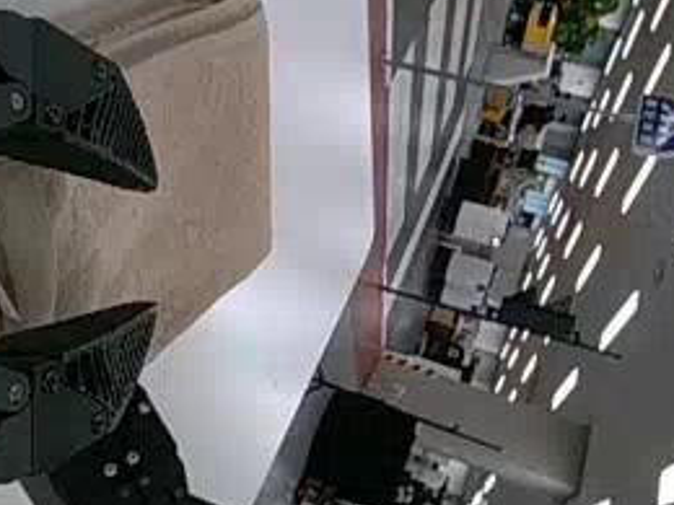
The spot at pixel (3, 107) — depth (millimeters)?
127 mm
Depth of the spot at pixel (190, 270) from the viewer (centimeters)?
32.0 cm
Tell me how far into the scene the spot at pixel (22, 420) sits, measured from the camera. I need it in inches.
5.5 in
